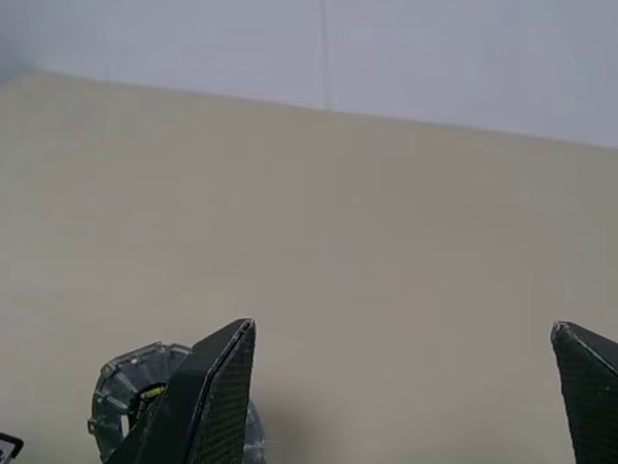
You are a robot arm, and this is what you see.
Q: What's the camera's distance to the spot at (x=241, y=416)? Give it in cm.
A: 9.2
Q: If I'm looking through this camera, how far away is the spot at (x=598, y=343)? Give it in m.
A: 0.086
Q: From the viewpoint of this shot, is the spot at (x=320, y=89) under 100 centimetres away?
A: yes
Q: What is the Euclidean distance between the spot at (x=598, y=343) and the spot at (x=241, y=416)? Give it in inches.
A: 2.5
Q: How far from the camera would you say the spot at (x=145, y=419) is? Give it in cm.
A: 7.2
